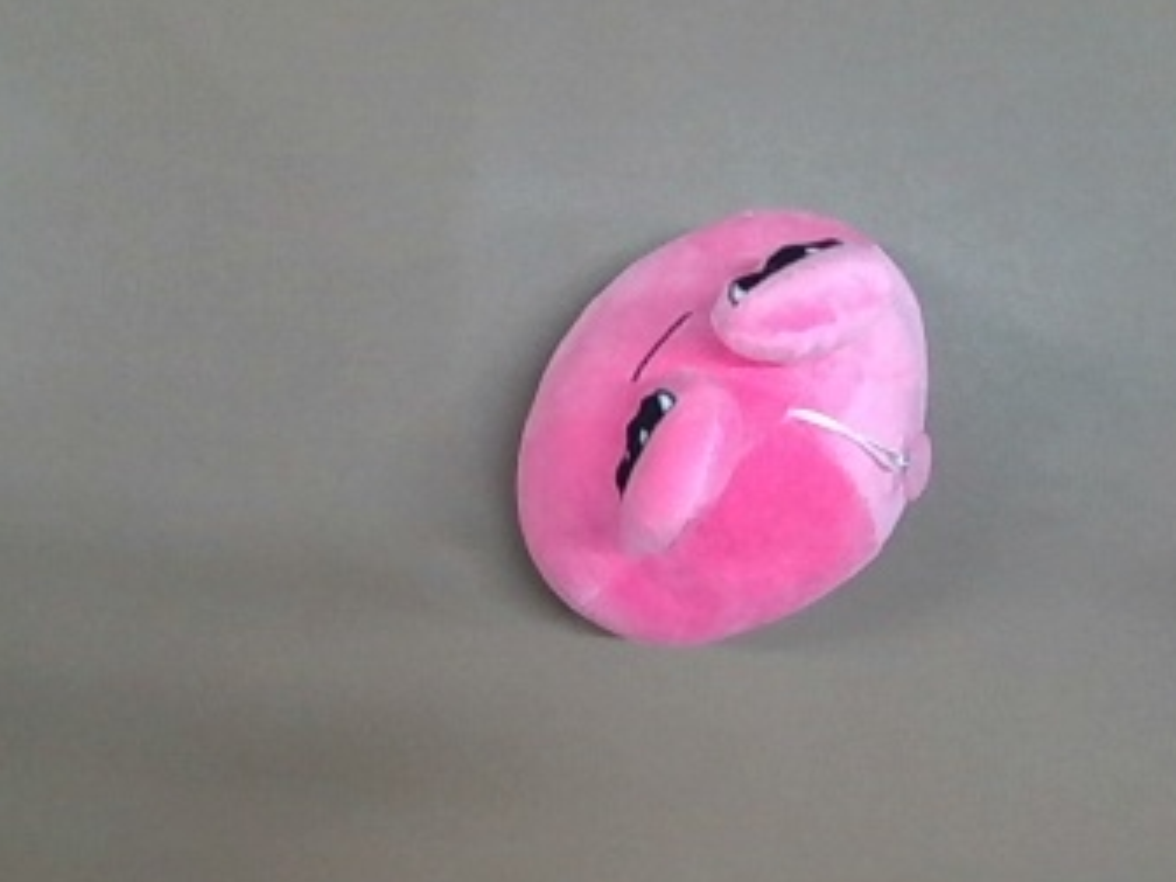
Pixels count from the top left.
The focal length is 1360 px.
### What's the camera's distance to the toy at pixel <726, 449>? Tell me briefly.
Approximately 0.461 m.

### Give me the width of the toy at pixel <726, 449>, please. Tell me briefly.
The toy at pixel <726, 449>: about 0.178 m.

